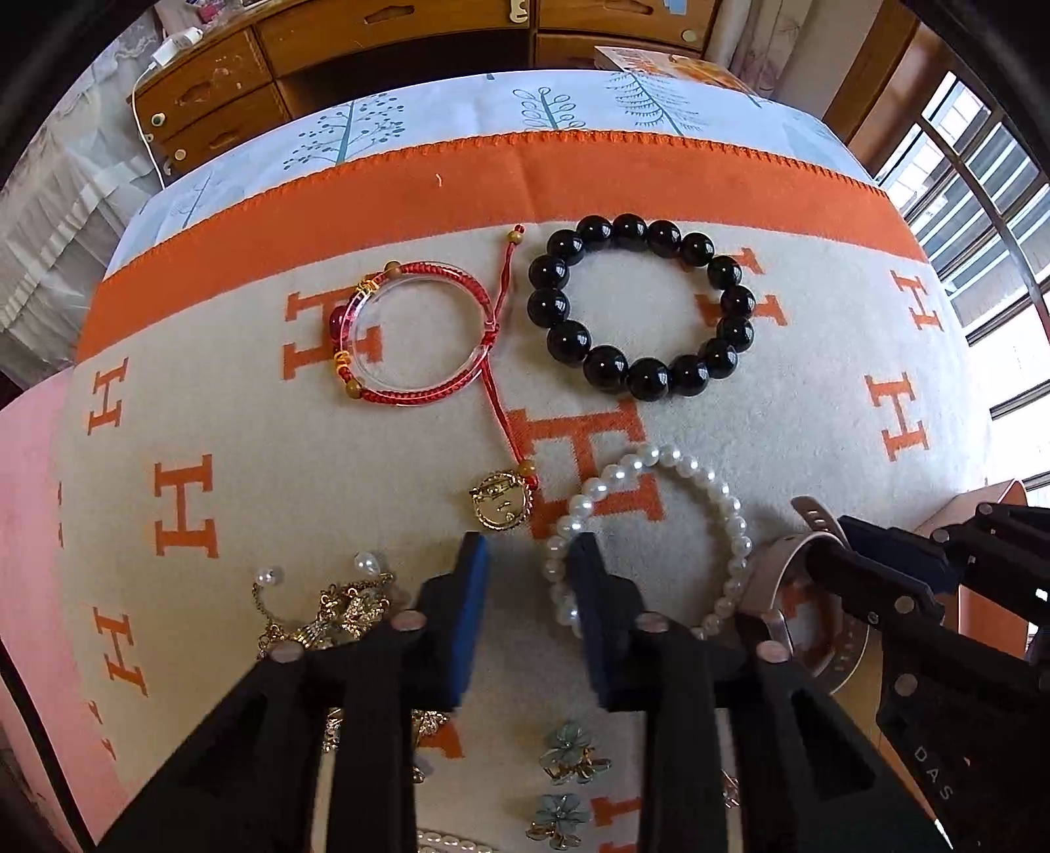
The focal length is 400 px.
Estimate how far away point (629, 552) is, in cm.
12.8
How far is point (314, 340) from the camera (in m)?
0.147
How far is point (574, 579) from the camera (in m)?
0.115
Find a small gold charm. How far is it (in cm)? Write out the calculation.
Position in the image: (501, 499)
Opposite edges: (473, 506), (531, 494)
Size in pixels = √((531 − 473)² + (506 − 494)²) = 59 px
Physical size ≈ 2.0 cm
Depth = focal length × physical size ÷ size in pixels = 400 × 2.0 ÷ 59 = 13.6 cm
